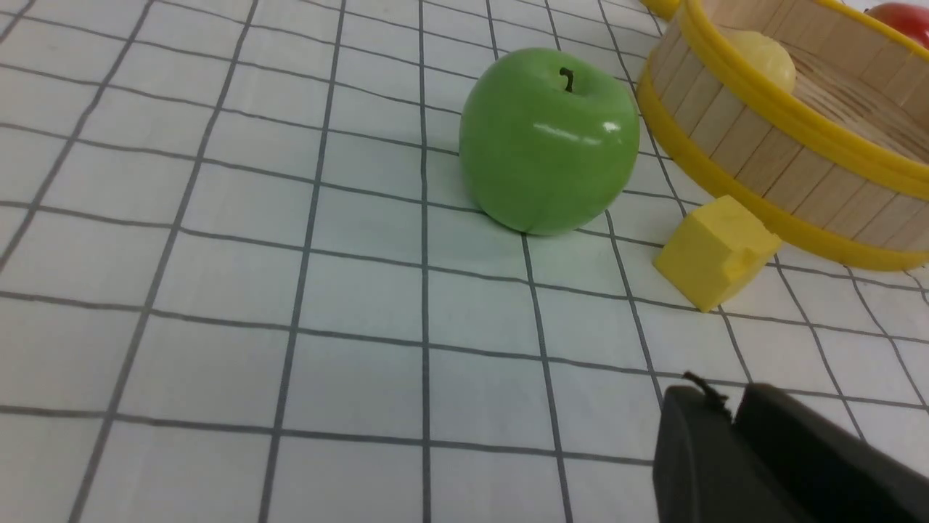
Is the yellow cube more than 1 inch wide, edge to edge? yes
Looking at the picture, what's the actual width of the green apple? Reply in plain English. A grasp on the green apple requires a jaw opening of about 3.1 inches.
